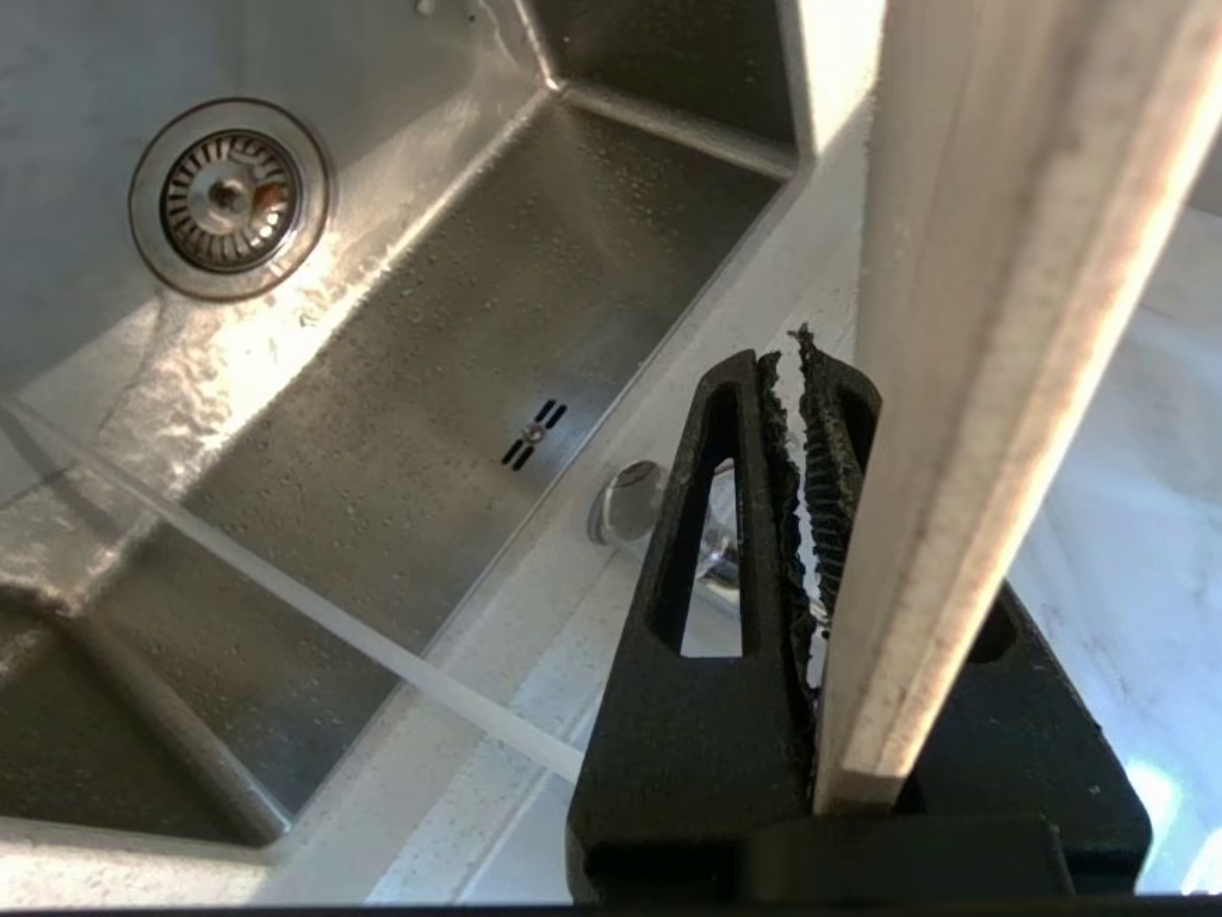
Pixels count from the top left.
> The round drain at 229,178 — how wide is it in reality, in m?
0.109 m
